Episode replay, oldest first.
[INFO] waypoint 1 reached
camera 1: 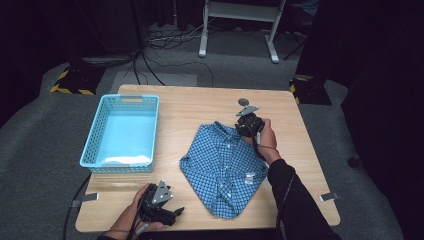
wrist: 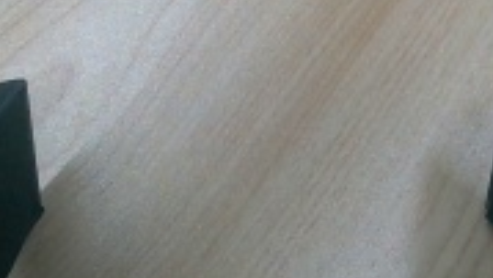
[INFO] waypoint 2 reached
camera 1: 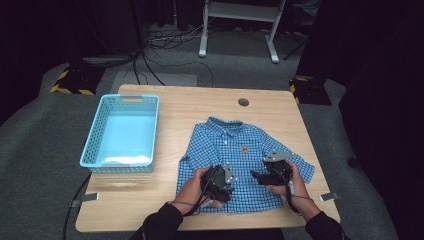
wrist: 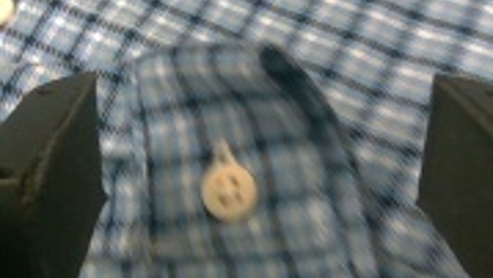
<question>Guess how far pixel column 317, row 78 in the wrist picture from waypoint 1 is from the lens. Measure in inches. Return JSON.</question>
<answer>{"answer_in": 4.6}</answer>
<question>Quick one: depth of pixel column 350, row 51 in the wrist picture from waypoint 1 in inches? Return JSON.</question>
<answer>{"answer_in": 4.7}</answer>
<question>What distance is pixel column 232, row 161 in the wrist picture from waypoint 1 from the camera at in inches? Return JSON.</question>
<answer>{"answer_in": 4.2}</answer>
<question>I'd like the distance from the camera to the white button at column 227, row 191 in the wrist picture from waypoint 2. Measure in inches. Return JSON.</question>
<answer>{"answer_in": 4.4}</answer>
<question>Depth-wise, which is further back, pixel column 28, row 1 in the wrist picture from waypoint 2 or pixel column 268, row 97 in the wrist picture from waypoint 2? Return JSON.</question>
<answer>{"answer": "pixel column 28, row 1 in the wrist picture from waypoint 2"}</answer>
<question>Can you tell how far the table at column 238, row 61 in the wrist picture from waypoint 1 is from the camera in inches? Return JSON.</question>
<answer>{"answer_in": 4.6}</answer>
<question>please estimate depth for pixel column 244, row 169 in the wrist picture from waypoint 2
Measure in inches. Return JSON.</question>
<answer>{"answer_in": 4.3}</answer>
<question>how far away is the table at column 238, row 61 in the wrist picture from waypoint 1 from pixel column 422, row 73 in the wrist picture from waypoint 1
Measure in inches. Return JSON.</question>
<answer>{"answer_in": 1.4}</answer>
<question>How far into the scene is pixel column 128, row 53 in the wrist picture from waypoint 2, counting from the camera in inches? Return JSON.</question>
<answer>{"answer_in": 5.2}</answer>
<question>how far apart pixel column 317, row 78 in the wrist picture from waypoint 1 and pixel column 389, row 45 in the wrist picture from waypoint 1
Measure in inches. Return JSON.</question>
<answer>{"answer_in": 0.7}</answer>
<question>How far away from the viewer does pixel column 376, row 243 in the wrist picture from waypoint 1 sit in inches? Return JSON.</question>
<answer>{"answer_in": 4.1}</answer>
